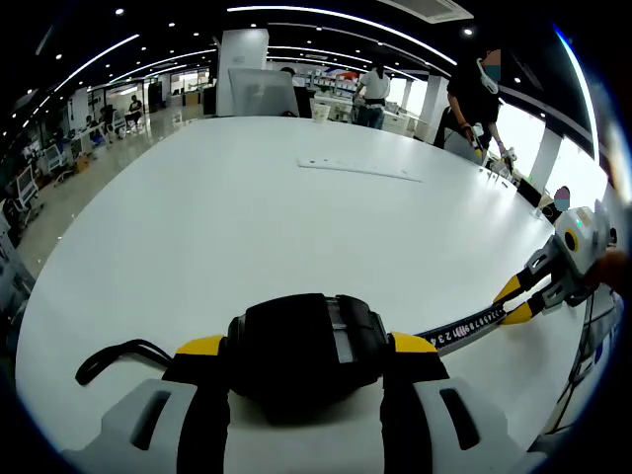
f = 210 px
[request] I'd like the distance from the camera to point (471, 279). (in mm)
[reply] 225 millimeters
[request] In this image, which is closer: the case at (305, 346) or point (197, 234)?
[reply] the case at (305, 346)
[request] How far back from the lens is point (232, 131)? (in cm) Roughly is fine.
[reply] 58 centimeters
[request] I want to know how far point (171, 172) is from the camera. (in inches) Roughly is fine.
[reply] 13 inches
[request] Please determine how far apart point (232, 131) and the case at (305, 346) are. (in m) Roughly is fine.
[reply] 0.69 meters
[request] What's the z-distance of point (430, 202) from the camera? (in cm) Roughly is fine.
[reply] 37 centimeters
